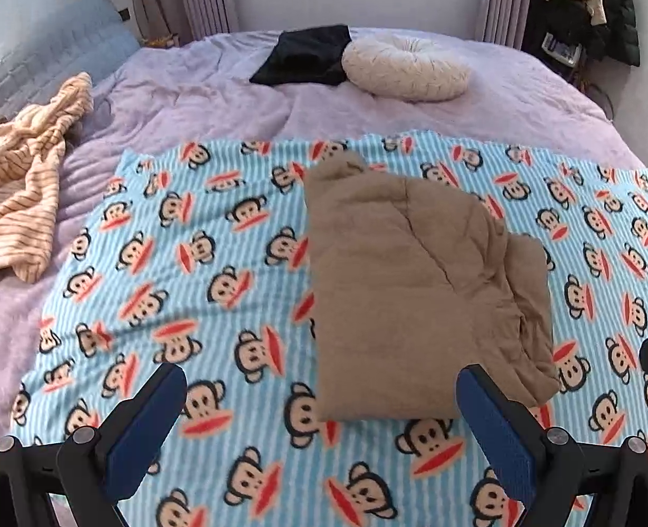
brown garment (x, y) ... (412, 292)
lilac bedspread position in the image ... (502, 107)
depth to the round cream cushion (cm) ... 69
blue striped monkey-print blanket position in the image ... (191, 292)
